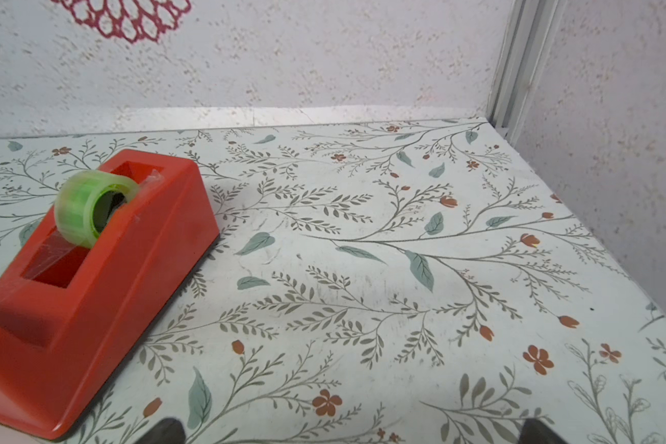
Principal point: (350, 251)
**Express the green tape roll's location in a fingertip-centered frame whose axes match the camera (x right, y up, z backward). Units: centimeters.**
(-14.0, 7.1, -8.8)

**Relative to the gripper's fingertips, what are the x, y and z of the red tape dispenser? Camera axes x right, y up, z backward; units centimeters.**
(-13.5, 2.1, -7.0)

